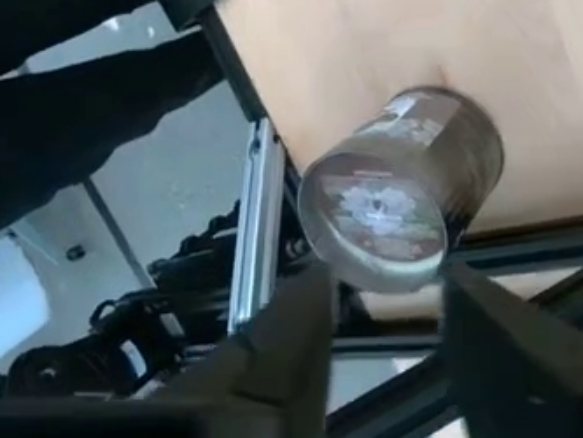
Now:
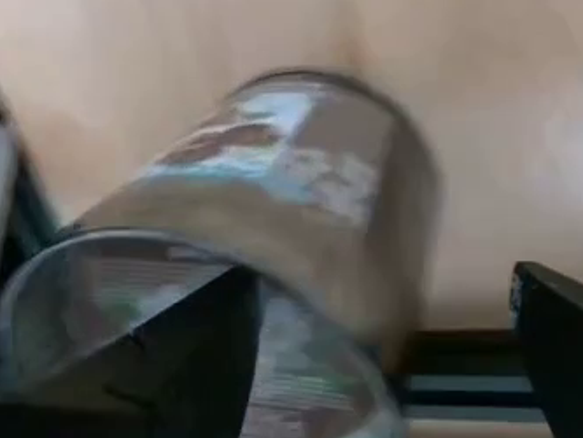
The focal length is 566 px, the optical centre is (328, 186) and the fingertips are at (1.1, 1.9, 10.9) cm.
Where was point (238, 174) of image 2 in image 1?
[378, 131]
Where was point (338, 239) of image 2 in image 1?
[415, 149]
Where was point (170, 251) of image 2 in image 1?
[354, 170]
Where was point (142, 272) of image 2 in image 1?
[342, 181]
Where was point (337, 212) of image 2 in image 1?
[416, 140]
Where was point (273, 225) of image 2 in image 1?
[389, 145]
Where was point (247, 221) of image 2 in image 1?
[379, 144]
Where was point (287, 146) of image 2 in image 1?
[400, 119]
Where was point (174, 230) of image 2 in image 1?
[355, 148]
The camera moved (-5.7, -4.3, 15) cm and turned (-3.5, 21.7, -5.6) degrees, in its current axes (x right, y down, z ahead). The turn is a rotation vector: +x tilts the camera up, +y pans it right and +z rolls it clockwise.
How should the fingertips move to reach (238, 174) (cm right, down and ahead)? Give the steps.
Match in image 1: (378, 131)
Lens distortion: small
With the camera's turn undone = (378, 131) rotated by (3.5, -21.7, 5.6) degrees = (166, 87)
Parallax in y = 87 − 174 = -87 px
Pixels from centre = 87 − 186 = -99 px
Depth = (focal length × move down − pixels from centre × move ahead) ÷ parallax = (566 × (-4.3) − (-99) × 15) ÷ (-87) = (-2433.8 − (-1485)) ÷ (-87) = -948.8 ÷ (-87) = 10.9 cm
Right of the camera = (x − centre x) × depth ÷ focal length = (238 − 328) × 10.9 ÷ 566 = -1.7 cm
Down from the camera = (y − centre y) × depth ÷ focal length = (174 − 186) × 10.9 ÷ 566 = -0.2 cm
Offset = (right, down, depth) − fingertips = (-1.7, -0.2, 10.9) − (1.1, 1.9, 10.9) = (-2.8, -2.1, 0.0) cm
Between the fingers? no
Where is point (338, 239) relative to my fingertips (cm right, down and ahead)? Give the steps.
Match in image 1: (415, 149)
Lens distortion: small
With the camera's turn undone = (415, 149) rotated by (3.5, -21.7, 5.6) degrees = (203, 111)
Parallax in x = 203 − 338 = -135 px
Pixels from centre = 203 − 328 = -125 px
Depth = (focal length × move right − pixels from centre × move ahead) ÷ parallax = (566 × (-5.7) − (-125) × 15) ÷ (-135) = (-3226.2 − (-1875)) ÷ (-135) = -1351.2 ÷ (-135) = 10.0 cm
Right of the camera = (x − centre x) × depth ÷ focal length = (338 − 328) × 10.0 ÷ 566 = 0.2 cm
Down from the camera = (y − centre y) × depth ÷ focal length = (239 − 186) × 10.0 ÷ 566 = 0.9 cm
Offset = (right, down, depth) − fingertips = (0.2, 0.9, 10.0) − (1.1, 1.9, 10.9) = (-0.9, -1.0, -0.9) cm
Between the fingers? maybe
